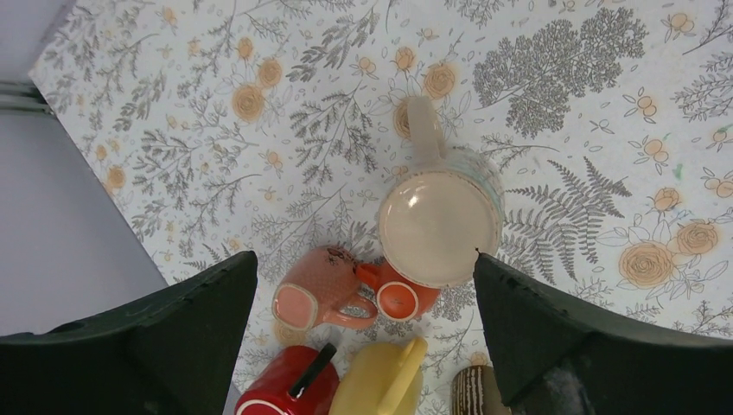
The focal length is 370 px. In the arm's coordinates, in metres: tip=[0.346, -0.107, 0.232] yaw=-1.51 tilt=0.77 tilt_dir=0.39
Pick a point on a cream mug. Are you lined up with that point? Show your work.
Cream mug: pixel (440, 226)
Where the gripper would land if lowered straight down: (404, 222)
Error right in the image ≈ 0.022 m
Error up in the image ≈ -0.001 m
Image right, in the arm's axes = (cos(yaw), sin(yaw)) = (cos(-1.51), sin(-1.51)) = (0.061, -0.998)
Image up, in the arm's axes = (-sin(yaw), cos(yaw)) = (0.998, 0.061)
Move = error right × image right + error up × image up = 0.022 × (0.061, -0.998) + (-0.001) × (0.998, 0.061) = (0.000, -0.022) m
New position = tip + move = (0.346, -0.107) + (0.000, -0.022) = (0.346, -0.129) m
Length of the move = √(0.000² + (-0.022)²) = 0.022 m
Lined up (within 0.02 m)? 0.022 ≥ 0.02, so no
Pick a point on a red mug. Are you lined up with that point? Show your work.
Red mug: pixel (290, 384)
Where the gripper would land if lowered straight down: (404, 222)
Error right in the image ≈ -0.128 m
Error up in the image ≈ -0.186 m
Image right, in the arm's axes = (cos(yaw), sin(yaw)) = (cos(-1.51), sin(-1.51)) = (0.061, -0.998)
Image up, in the arm's axes = (-sin(yaw), cos(yaw)) = (0.998, 0.061)
Move = error right × image right + error up × image up = -0.128 × (0.061, -0.998) + (-0.186) × (0.998, 0.061) = (-0.193, 0.116) m
New position = tip + move = (0.346, -0.107) + (-0.193, 0.116) = (0.153, 0.009) m
Length of the move = √((-0.193)² + 0.116²) = 0.225 m
Lined up (within 0.02 m)? 0.225 ≥ 0.02, so no
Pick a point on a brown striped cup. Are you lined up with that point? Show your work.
Brown striped cup: pixel (471, 389)
Where the gripper would land if lowered straight down: (404, 222)
Error right in the image ≈ 0.045 m
Error up in the image ≈ -0.174 m
Image right, in the arm's axes = (cos(yaw), sin(yaw)) = (cos(-1.51), sin(-1.51)) = (0.061, -0.998)
Image up, in the arm's axes = (-sin(yaw), cos(yaw)) = (0.998, 0.061)
Move = error right × image right + error up × image up = 0.045 × (0.061, -0.998) + (-0.174) × (0.998, 0.061) = (-0.171, -0.056) m
New position = tip + move = (0.346, -0.107) + (-0.171, -0.056) = (0.175, -0.163) m
Length of the move = √((-0.171)² + (-0.056)²) = 0.180 m
Lined up (within 0.02 m)? 0.180 ≥ 0.02, so no
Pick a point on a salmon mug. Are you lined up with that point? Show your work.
Salmon mug: pixel (312, 293)
Where the gripper would land if lowered straight down: (404, 222)
Error right in the image ≈ -0.090 m
Error up in the image ≈ -0.077 m
Image right, in the arm's axes = (cos(yaw), sin(yaw)) = (cos(-1.51), sin(-1.51)) = (0.061, -0.998)
Image up, in the arm's axes = (-sin(yaw), cos(yaw)) = (0.998, 0.061)
Move = error right × image right + error up × image up = -0.090 × (0.061, -0.998) + (-0.077) × (0.998, 0.061) = (-0.082, 0.085) m
New position = tip + move = (0.346, -0.107) + (-0.082, 0.085) = (0.264, -0.022) m
Length of the move = √((-0.082)² + 0.085²) = 0.118 m
Lined up (within 0.02 m)? 0.118 ≥ 0.02, so no
